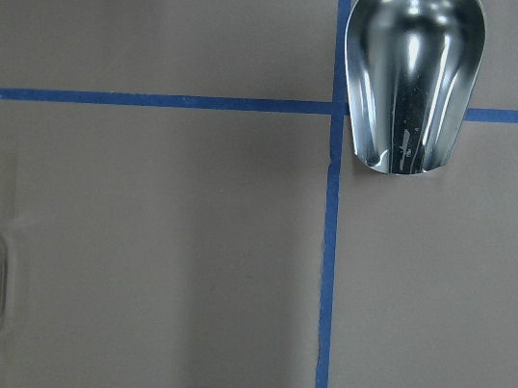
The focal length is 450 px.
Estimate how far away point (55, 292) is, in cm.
37.1
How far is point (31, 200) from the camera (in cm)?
37.5
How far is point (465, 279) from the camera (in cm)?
34.4
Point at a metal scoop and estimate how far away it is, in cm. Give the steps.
Position in the image: (414, 70)
Edges: (345, 50), (482, 50)
Size in pixels = 482 - 345 = 137 px
Actual size ≈ 9.5 cm
Depth = focal length × actual size / size in pixels = 450 × 9.5 / 137 = 31.2 cm
